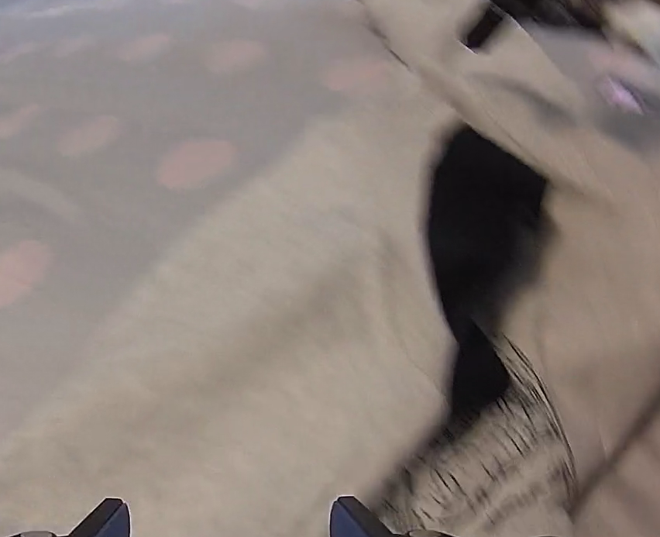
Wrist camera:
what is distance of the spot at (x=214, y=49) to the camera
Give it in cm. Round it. Approx. 60 cm.
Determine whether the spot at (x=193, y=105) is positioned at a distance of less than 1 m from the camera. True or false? True.
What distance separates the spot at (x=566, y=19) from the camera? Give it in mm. Approx. 571 mm.
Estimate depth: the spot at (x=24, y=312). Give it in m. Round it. Approx. 0.38 m.
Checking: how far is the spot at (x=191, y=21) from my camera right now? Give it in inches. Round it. Approx. 27 in.
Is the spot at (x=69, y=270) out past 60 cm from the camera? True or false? False.
